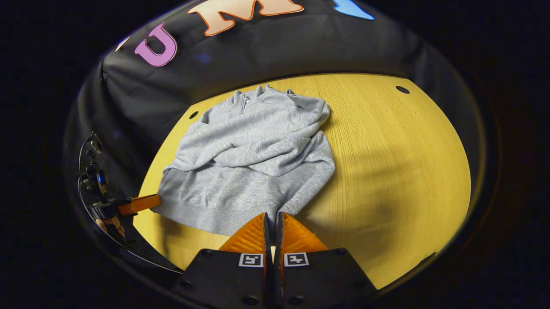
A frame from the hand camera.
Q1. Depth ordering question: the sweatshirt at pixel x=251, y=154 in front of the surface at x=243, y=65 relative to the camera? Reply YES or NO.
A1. YES

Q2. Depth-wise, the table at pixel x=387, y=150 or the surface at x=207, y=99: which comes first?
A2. table at pixel x=387, y=150

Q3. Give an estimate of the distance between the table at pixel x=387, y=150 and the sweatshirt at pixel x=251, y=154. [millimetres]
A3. 265

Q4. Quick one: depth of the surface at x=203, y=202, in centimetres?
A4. 23.5

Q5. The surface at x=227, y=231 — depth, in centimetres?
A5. 19.1

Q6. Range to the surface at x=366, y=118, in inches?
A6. 10.6

